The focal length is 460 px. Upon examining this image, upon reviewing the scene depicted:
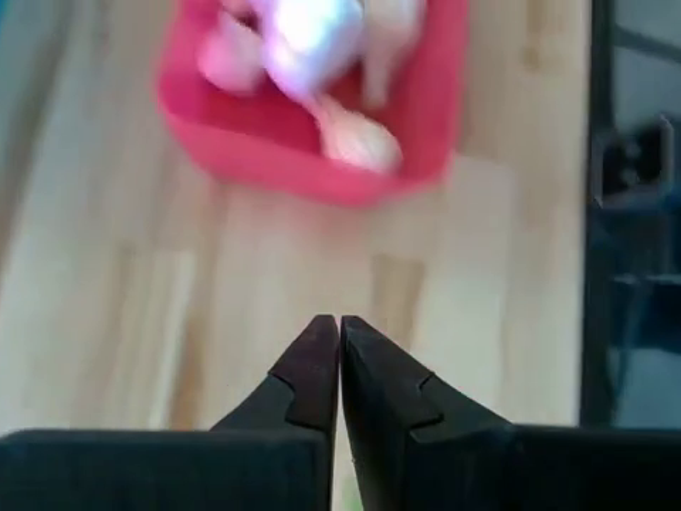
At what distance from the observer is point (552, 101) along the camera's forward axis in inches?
12.39

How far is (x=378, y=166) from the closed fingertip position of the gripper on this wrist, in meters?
0.13

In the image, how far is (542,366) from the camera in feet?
0.91

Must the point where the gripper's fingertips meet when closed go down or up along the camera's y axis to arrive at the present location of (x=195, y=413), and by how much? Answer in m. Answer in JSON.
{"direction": "down", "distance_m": 0.058}

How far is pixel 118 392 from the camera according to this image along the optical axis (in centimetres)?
21.2

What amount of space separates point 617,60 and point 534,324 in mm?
200

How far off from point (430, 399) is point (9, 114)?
0.837 ft

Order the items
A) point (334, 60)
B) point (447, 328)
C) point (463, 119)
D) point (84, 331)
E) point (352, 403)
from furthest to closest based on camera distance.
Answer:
point (463, 119) → point (447, 328) → point (334, 60) → point (84, 331) → point (352, 403)

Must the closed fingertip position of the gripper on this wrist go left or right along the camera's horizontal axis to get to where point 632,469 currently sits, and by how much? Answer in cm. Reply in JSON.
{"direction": "right", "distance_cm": 2.3}

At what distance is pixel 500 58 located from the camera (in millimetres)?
309

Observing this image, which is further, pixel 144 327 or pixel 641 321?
pixel 641 321

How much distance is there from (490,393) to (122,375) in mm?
198

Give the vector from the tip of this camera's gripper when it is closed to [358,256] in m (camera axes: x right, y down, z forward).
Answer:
(0.009, -0.020, 0.148)

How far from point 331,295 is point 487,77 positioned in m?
0.18

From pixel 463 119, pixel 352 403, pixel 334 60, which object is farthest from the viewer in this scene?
pixel 463 119

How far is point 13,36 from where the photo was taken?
0.23 meters

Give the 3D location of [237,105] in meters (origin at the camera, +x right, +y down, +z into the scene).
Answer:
(-0.057, -0.083, 0.251)

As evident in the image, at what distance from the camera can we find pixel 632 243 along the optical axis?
0.28 meters

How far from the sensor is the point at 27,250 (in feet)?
0.69

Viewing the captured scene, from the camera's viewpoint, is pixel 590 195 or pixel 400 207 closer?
pixel 400 207

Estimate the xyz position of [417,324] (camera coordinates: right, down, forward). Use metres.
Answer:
(0.042, 0.038, 0.261)

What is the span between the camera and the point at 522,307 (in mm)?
281

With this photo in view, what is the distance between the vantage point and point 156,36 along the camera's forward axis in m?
0.25

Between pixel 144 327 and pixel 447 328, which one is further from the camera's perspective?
pixel 447 328

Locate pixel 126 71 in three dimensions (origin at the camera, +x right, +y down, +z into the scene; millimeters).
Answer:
(-116, -100, 240)

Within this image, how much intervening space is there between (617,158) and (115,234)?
289 millimetres

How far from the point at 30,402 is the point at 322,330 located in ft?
0.60
